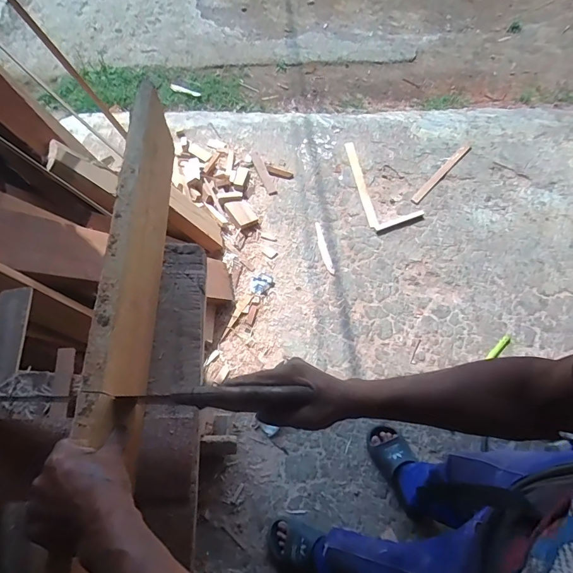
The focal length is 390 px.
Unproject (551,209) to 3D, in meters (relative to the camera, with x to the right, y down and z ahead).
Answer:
(1.176, -0.343, 1.713)

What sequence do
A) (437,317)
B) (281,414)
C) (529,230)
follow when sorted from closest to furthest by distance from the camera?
(281,414), (437,317), (529,230)

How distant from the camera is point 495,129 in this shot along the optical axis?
1881 millimetres

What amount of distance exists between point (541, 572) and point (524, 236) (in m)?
1.635

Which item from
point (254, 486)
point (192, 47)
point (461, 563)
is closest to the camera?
point (461, 563)

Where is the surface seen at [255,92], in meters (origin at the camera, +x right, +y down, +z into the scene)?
(-0.161, -1.000, 1.992)

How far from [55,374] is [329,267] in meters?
1.027

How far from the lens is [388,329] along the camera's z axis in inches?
56.53

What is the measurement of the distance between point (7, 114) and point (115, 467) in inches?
37.43

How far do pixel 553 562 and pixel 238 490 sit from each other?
1047mm

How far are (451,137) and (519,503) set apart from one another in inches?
70.66

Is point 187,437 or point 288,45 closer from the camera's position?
point 187,437

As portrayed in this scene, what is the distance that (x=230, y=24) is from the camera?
220.8cm

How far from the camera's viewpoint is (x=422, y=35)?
234.9 cm

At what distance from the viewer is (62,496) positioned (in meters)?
0.375

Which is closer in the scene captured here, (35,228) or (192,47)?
(35,228)

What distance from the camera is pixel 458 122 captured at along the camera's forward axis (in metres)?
1.905

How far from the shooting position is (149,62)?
2019 millimetres

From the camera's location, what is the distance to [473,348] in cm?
141.4

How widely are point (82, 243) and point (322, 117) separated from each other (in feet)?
4.444

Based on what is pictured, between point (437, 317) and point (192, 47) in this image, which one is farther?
point (192, 47)

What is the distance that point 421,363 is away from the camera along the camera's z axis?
138.8cm

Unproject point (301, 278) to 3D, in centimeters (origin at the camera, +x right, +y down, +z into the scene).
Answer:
(5.8, -3.1, 149.9)
